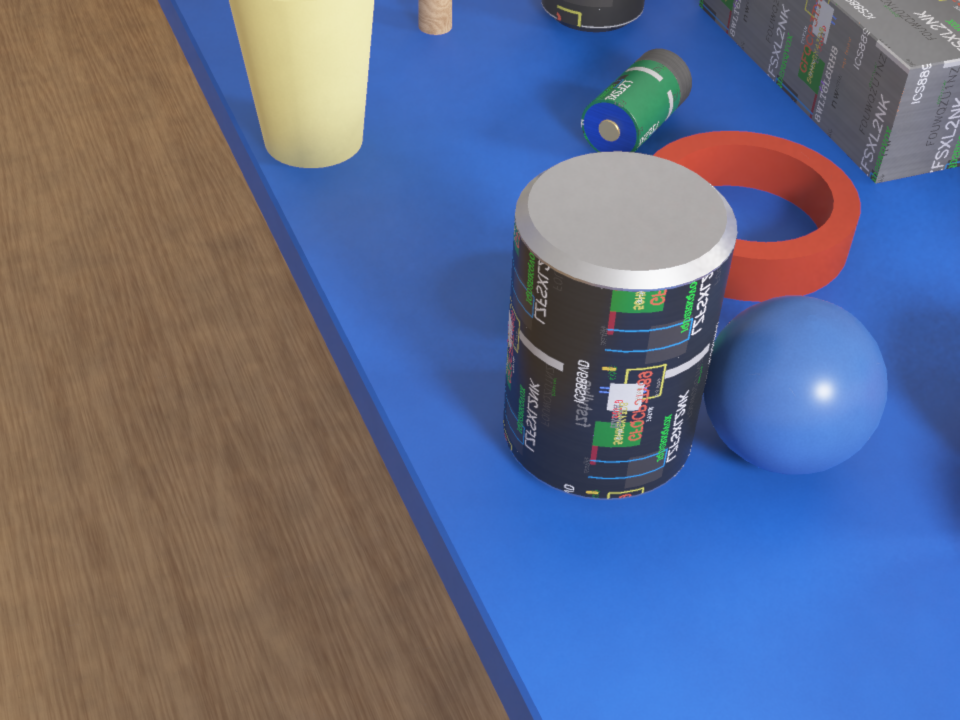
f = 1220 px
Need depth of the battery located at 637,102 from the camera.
602 millimeters

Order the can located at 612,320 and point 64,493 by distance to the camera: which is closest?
the can located at 612,320

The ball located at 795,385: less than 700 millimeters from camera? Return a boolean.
true

